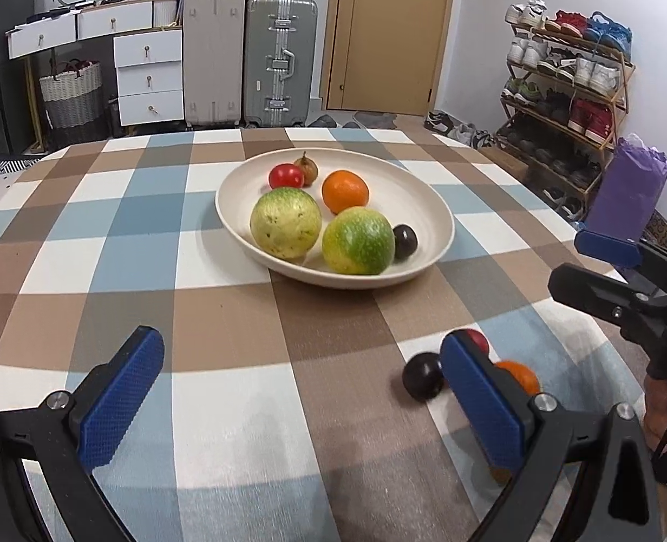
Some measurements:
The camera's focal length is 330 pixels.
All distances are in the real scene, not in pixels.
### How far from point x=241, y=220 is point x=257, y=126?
150.4 cm

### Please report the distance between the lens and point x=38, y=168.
29.3 cm

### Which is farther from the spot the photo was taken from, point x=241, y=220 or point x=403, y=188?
point x=403, y=188

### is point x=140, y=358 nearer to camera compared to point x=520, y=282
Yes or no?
yes

